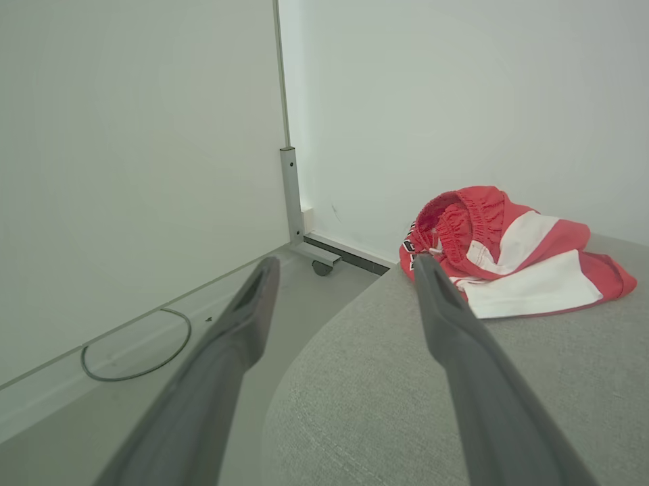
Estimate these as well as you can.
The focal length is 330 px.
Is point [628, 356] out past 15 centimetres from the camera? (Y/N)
Y

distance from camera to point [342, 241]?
That's 106.9 centimetres.

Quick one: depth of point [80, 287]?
Its depth is about 66.6 centimetres.

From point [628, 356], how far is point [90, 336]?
~89.0 centimetres

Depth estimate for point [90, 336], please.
About 70.4 centimetres.

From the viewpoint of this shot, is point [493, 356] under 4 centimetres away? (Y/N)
N

